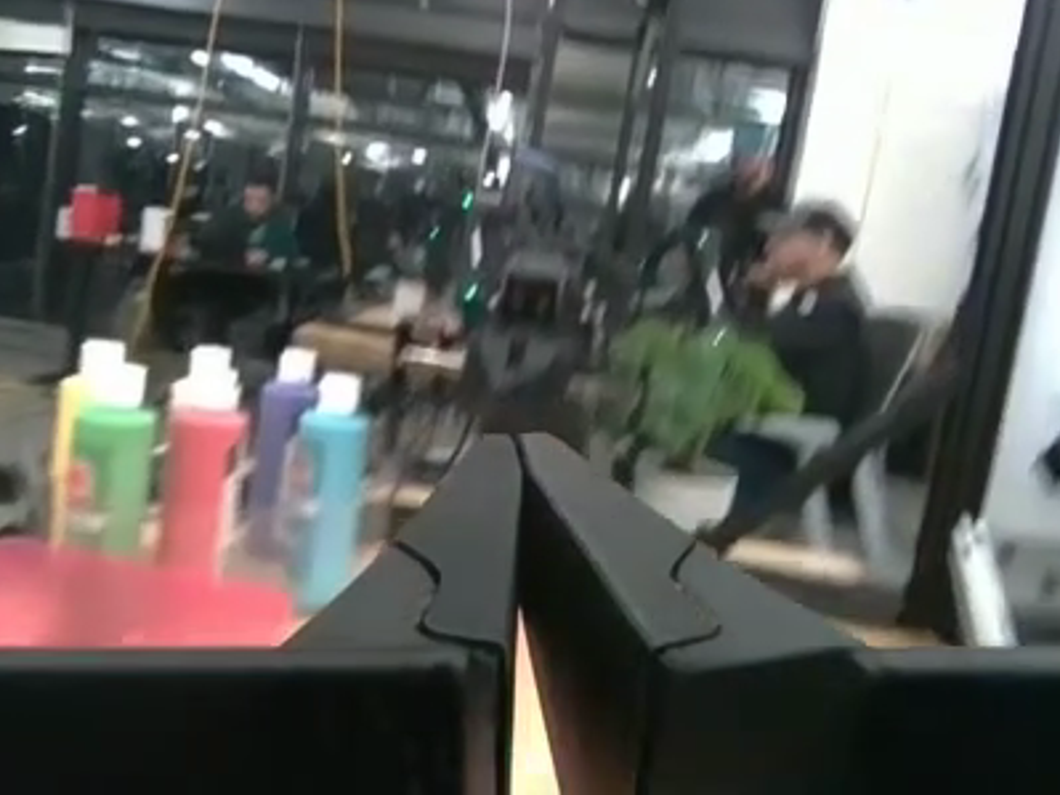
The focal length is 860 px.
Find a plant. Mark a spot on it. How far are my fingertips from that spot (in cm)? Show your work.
Where the fingertips would meet: at (526, 477), depth ~ 11.0 cm
Plant: at (697, 373), depth ~ 81.8 cm
Ahead = object depth - fingertip depth = 81.8 - 11.0 = 70.8 cm
Right of the fingertips ~ 22.8 cm
Down from the fingertips ~ 2.6 cm
Total distance = sqrt(ahead**2 + right**2 + down**2) = sqrt(70.8**2 + 22.8**2 + 2.6**2) = 74.4 cm
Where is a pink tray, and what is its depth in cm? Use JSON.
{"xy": [19, 596], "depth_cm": 51.7}
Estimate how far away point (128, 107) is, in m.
4.67
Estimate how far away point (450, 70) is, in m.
4.48
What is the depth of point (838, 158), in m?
4.01
